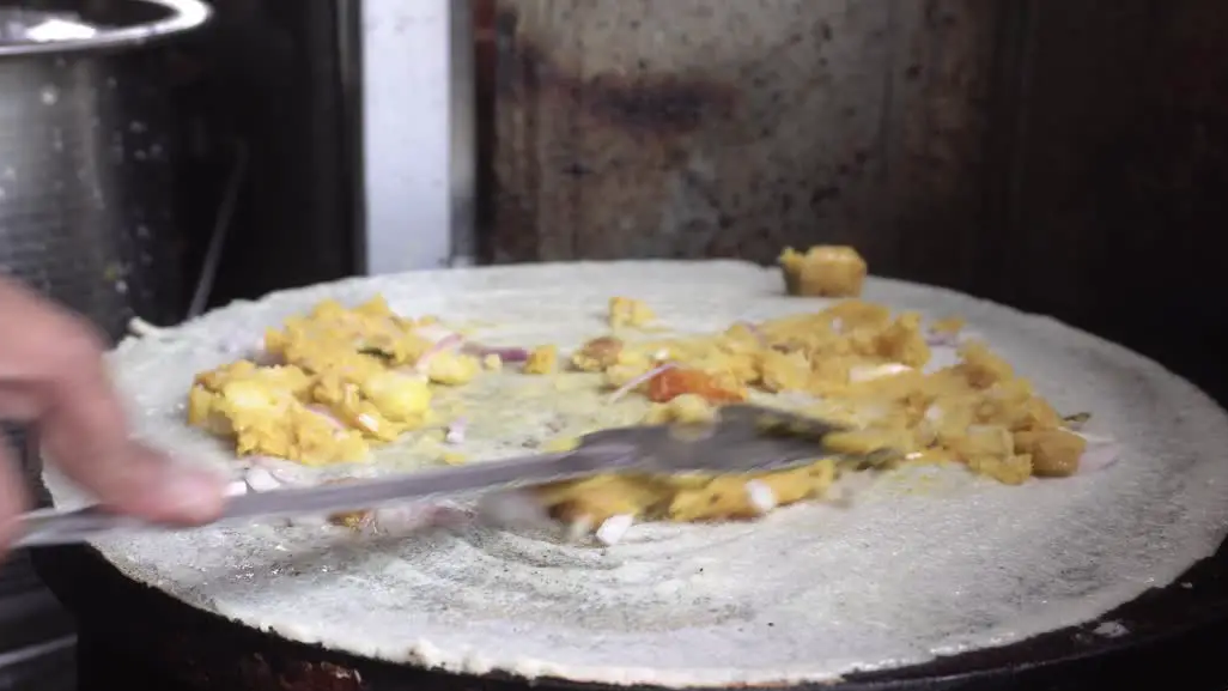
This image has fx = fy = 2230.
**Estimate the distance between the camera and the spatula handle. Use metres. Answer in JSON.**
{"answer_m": 0.70}

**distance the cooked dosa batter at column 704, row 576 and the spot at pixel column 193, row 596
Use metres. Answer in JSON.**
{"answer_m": 0.17}

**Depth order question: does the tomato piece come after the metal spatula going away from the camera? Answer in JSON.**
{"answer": true}

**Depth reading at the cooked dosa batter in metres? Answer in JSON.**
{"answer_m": 0.74}

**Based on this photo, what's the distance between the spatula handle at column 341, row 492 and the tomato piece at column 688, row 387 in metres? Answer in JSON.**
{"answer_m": 0.23}

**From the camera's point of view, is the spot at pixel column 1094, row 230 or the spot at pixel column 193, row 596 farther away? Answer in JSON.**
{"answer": "spot at pixel column 1094, row 230"}

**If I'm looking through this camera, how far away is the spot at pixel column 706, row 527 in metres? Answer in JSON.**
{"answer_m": 0.78}

